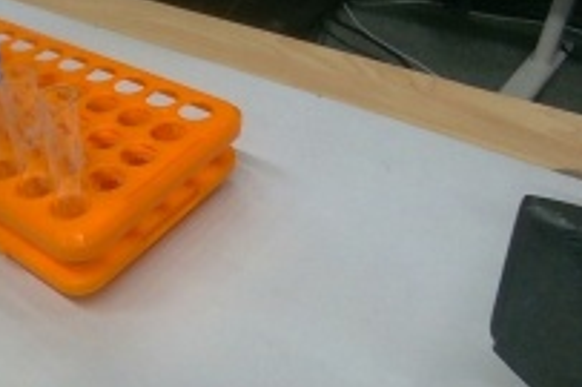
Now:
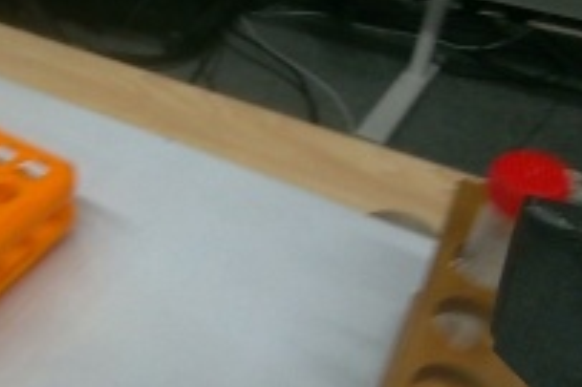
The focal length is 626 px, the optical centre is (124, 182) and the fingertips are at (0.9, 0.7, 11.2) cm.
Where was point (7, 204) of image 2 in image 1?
[172, 145]
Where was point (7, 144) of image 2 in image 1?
[166, 89]
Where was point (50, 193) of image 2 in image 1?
[214, 136]
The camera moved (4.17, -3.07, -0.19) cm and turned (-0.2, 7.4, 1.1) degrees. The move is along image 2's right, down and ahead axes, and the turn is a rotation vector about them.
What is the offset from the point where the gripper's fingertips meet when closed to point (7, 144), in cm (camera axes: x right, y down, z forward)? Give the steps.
Same point in image 1: (166, 89)
Lens distortion: small
Without the rotation = (166, 89) rotated by (0.2, -7.4, -1.1) degrees = (83, 87)
Shift in x = 83 - 7 = 76 px
Pixels from centre = 83 - 124 = -41 px
Depth = (focal length * move right - pixels from centre * move ahead) / shift = (626 * 4.17 - (-41) * (-0.19)) / 76 = (2610.42 - 7.79) / 76 = 2602.63 / 76 = 34.2 cm
Right of the camera = (x - centre x) * depth / focal length = (7 - 124) * 34.2 / 626 = -6.4 cm
Down from the camera = (y - centre y) * depth / focal length = (144 - 182) * 34.2 / 626 = -2.1 cm
From the fingertips = (right, down, depth) - fingertips = (-6.4, -2.1, 34.2) - (0.9, 0.7, 11.2) = (-7.3, -2.8, 23.0) cm
Is that point where the fingertips would close? no
